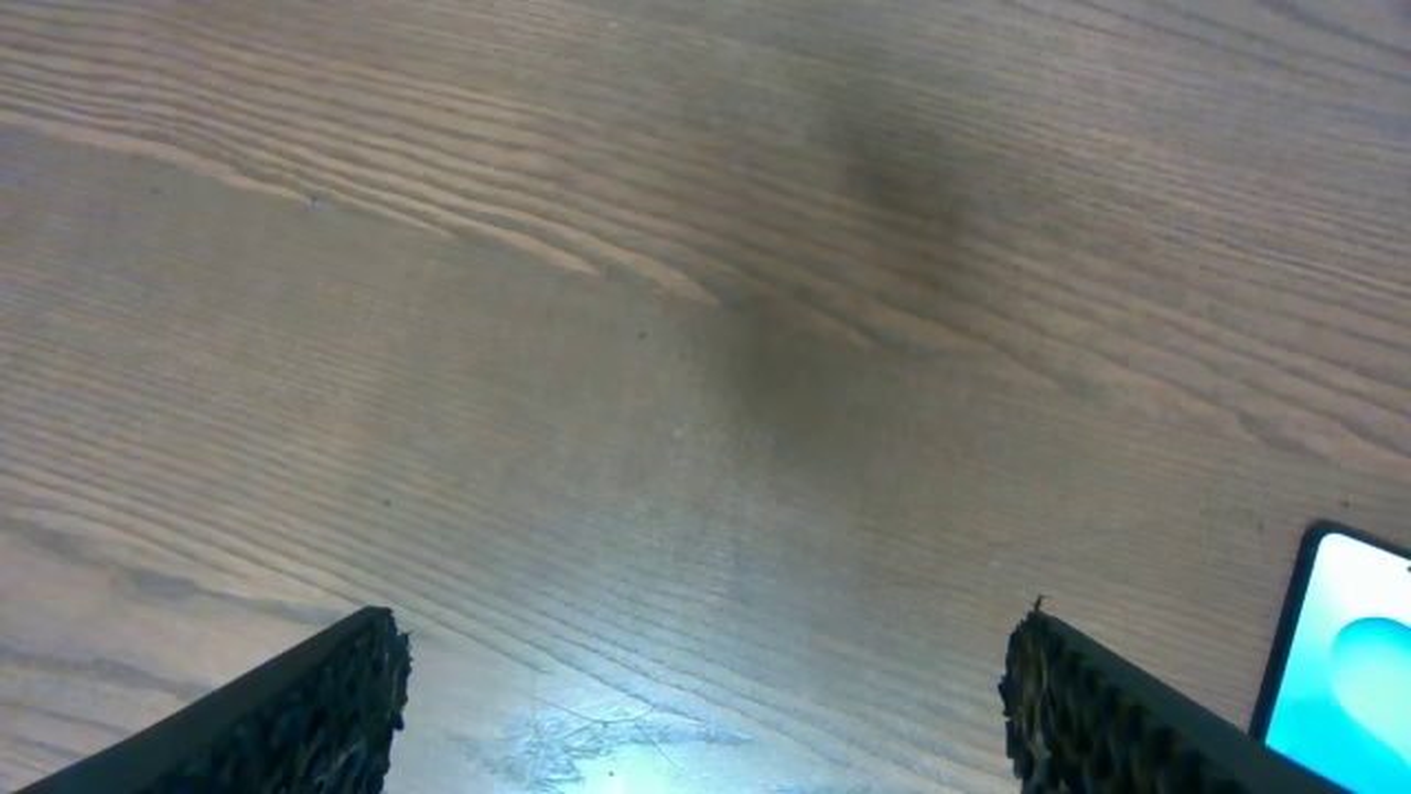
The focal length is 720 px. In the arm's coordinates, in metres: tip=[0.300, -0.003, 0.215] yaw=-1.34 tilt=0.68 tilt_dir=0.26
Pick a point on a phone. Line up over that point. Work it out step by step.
Phone: pixel (1334, 693)
Spot straight below the gripper: (719, 587)
Error right in the picture ≈ 0.252 m
Error up in the picture ≈ -0.040 m
Picture right, in the arm's axes = (cos(yaw), sin(yaw)) = (cos(-1.34), sin(-1.34)) = (0.229, -0.973)
Picture up, in the arm's axes = (-sin(yaw), cos(yaw)) = (0.973, 0.229)
Move = error right × picture right + error up × picture up = 0.252 × (0.229, -0.973) + (-0.040) × (0.973, 0.229) = (0.019, -0.254) m
Target = tip + move = (0.300, -0.003) + (0.019, -0.254) = (0.319, -0.257) m
Distance to move = √(0.019² + (-0.254)²) = 0.255 m
Lined up before the move (within 0.02 m)? 0.255 ≥ 0.02, so no
